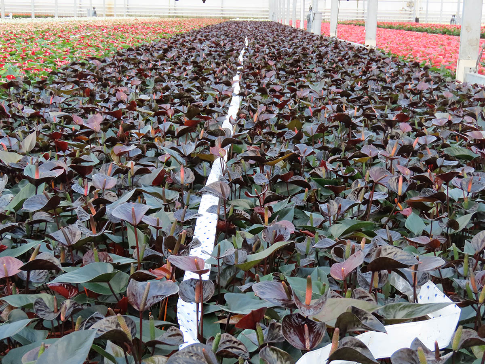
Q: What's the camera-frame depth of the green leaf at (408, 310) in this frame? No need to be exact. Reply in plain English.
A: Relative to the camera, the green leaf at (408, 310) sits at a depth of 136 cm.
